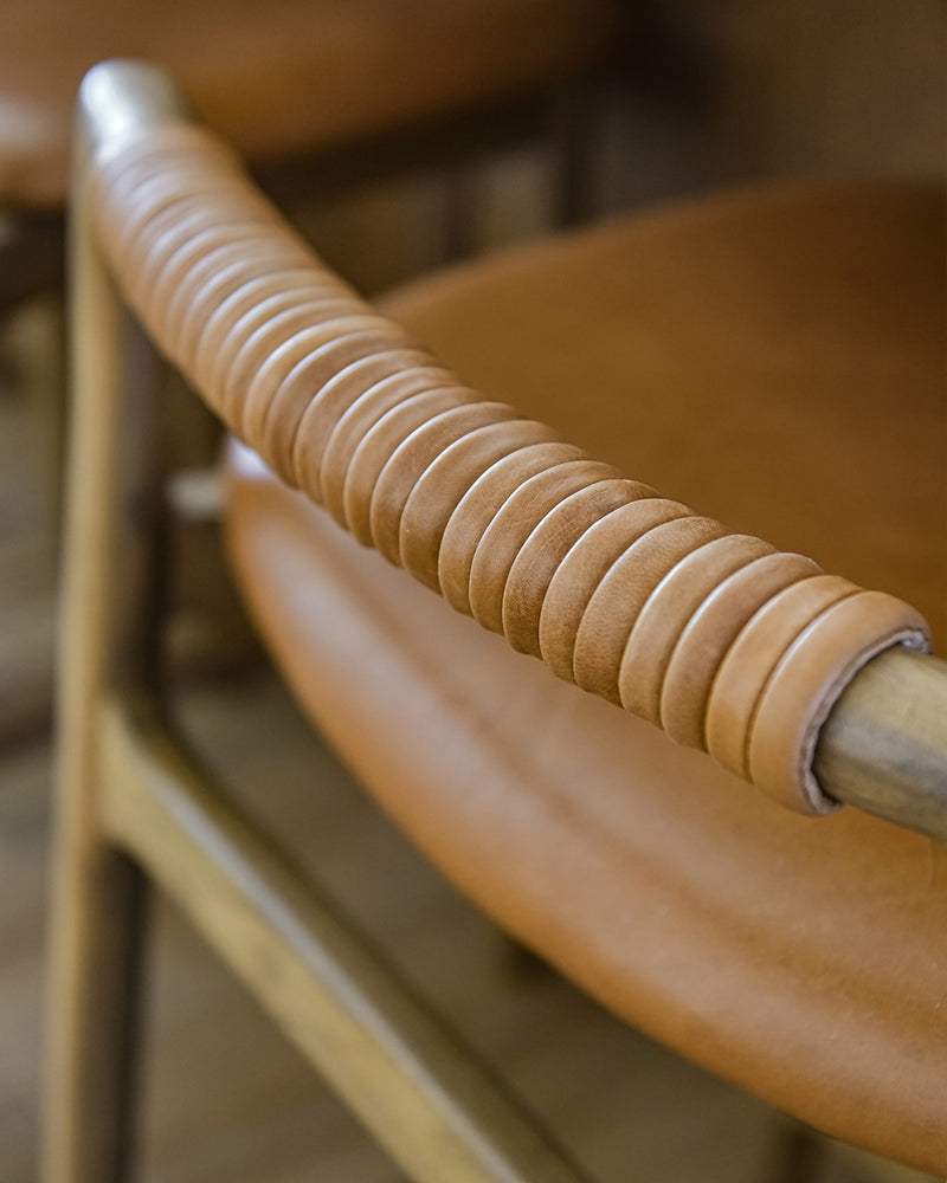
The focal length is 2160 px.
Between the wooden chair leg @ x=83, y=681 and the tan leather wrap @ x=482, y=480, the lens is nearest to the tan leather wrap.
Width-wise, the wooden chair leg @ x=83, y=681 comes in at 32 millimeters.
Edge to edge, the tan leather wrap @ x=482, y=480 spans 39 millimeters.
